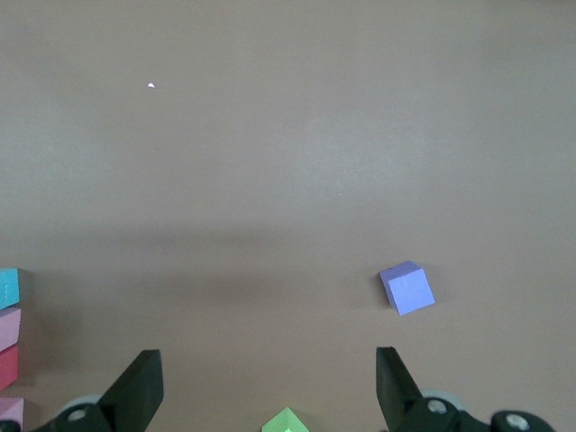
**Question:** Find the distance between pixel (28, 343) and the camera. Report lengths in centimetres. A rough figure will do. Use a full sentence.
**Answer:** Pixel (28, 343) sits 63 cm from the camera.

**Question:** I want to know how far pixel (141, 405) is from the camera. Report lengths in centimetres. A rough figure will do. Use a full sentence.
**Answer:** From the viewpoint of this photo, pixel (141, 405) is 13 cm away.

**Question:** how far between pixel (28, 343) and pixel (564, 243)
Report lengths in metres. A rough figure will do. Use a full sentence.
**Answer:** Measured point to point, pixel (28, 343) and pixel (564, 243) are 0.94 m apart.

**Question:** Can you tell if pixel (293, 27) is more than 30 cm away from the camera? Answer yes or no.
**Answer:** Yes.

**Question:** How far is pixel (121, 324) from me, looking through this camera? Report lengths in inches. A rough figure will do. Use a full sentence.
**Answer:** The estimated depth of pixel (121, 324) from the camera is 25 in.

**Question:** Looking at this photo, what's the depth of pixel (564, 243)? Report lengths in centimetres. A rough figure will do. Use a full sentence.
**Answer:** From where the picture was taken, pixel (564, 243) is about 61 cm away.

